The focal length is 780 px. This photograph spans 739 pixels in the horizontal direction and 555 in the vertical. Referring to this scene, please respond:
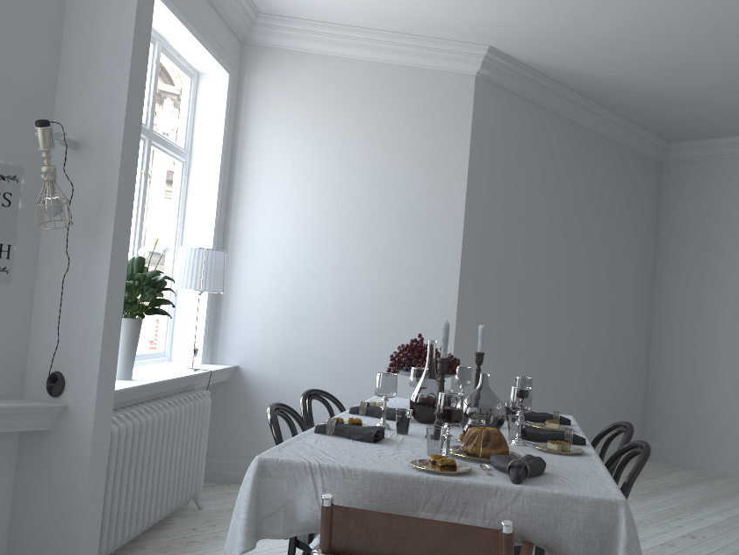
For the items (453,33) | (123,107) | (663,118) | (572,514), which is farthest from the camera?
(663,118)

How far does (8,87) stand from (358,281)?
10.2 ft

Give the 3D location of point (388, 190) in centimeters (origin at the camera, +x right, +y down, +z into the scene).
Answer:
(14, -65, 578)

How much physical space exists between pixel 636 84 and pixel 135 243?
4213 millimetres

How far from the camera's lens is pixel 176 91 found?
525 centimetres

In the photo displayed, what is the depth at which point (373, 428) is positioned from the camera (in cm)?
270

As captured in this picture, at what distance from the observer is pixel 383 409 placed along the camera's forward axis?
3024 mm

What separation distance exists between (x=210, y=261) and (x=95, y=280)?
1741 mm

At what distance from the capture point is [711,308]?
25.7 ft

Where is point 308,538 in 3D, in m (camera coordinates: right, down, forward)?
(-0.22, 0.95, 2.85)

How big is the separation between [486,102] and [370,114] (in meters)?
0.94

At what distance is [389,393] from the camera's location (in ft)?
9.83

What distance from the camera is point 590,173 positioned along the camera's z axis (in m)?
7.23

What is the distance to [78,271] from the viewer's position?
3.08 metres

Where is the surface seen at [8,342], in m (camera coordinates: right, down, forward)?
(-1.40, 0.25, 3.05)

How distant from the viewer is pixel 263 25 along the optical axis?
5591 mm

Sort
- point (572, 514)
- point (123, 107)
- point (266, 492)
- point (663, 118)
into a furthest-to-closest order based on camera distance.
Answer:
1. point (663, 118)
2. point (123, 107)
3. point (266, 492)
4. point (572, 514)

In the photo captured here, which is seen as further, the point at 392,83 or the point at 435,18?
the point at 392,83

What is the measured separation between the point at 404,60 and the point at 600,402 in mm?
3861

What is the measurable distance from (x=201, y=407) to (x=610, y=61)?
3.93m

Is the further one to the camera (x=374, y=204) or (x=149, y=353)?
(x=374, y=204)

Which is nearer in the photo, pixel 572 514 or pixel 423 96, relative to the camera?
pixel 572 514

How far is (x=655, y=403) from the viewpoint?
26.8 feet
